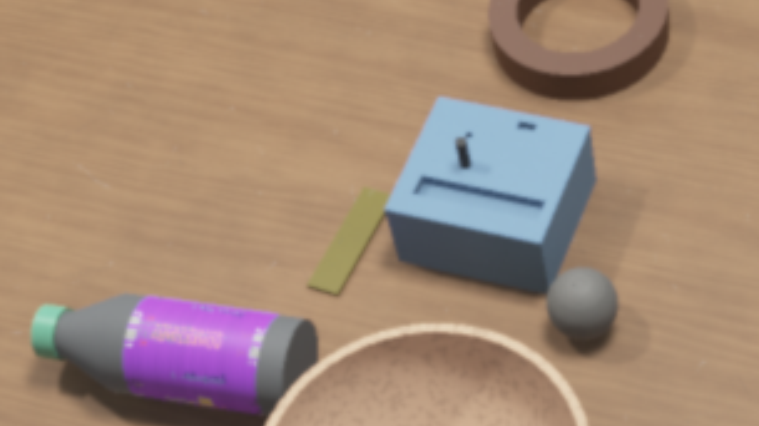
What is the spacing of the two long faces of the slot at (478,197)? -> 14 mm.
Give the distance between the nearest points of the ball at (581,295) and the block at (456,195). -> 10 mm.
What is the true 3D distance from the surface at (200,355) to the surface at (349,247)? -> 130 mm.
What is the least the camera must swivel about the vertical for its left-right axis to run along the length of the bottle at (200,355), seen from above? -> 16 deg.
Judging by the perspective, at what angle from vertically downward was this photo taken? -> 40 deg.
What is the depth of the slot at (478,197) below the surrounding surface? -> 8 mm.
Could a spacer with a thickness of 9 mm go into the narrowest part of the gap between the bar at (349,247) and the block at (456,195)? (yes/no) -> Yes.
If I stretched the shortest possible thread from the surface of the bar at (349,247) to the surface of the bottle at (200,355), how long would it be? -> 44 mm.
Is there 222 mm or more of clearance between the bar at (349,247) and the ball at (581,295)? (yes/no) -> No.
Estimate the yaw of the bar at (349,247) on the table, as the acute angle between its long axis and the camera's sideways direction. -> 64 deg.
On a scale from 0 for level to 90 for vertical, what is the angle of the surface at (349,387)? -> 72 deg.
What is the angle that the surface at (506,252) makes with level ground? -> 90 deg.
